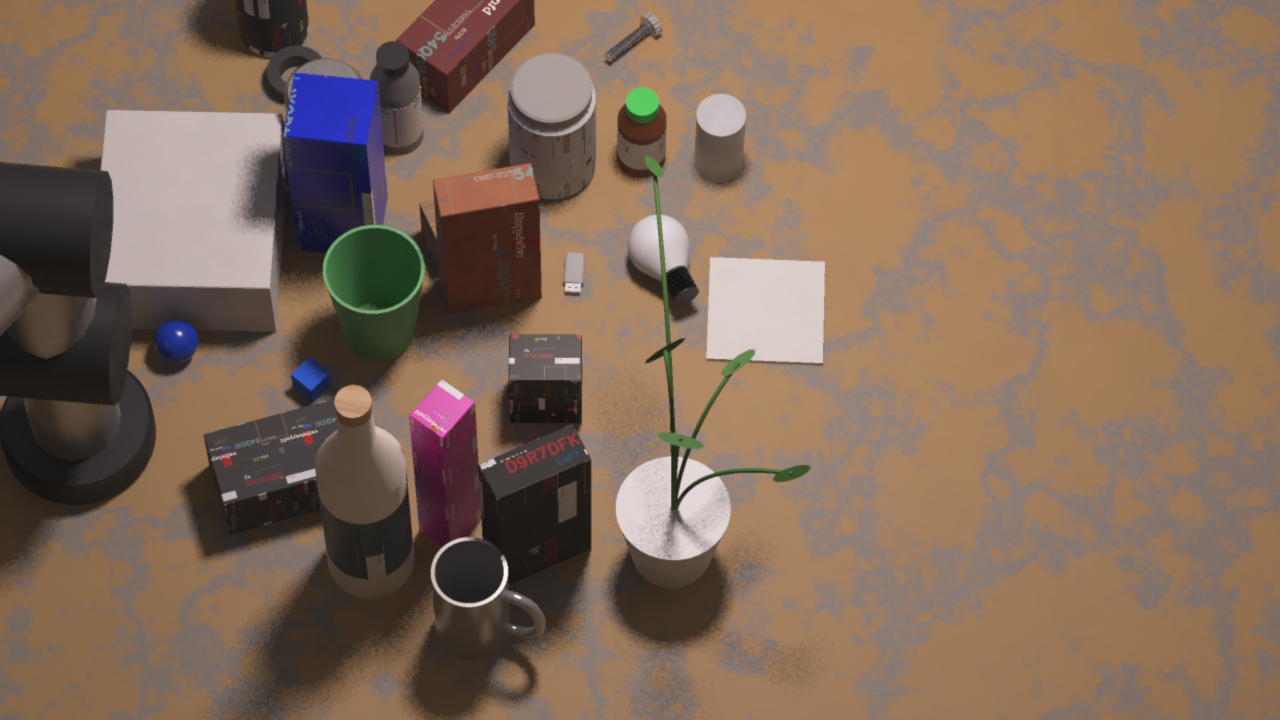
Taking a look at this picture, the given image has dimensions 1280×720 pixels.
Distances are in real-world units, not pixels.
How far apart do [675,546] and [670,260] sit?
310 mm

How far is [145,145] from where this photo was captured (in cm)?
361.4

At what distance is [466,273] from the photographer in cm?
356.9

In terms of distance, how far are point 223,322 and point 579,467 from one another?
421mm

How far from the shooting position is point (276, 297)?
11.854 feet

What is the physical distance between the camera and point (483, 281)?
358.8 centimetres

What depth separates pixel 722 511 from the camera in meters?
3.44

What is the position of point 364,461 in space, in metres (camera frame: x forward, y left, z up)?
(3.302, 0.228, -0.084)

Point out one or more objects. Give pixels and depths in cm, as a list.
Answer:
- cylinder (719,137): 362.6 cm
- box (545,378): 350.6 cm

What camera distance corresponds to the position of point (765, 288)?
143.33 inches

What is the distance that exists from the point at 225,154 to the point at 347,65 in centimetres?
13.7

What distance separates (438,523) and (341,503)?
0.17m

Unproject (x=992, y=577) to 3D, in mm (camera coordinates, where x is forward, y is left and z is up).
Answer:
(3510, -310, -191)

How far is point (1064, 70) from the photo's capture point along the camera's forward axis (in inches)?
147.96

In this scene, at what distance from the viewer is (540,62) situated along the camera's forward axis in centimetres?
359.4
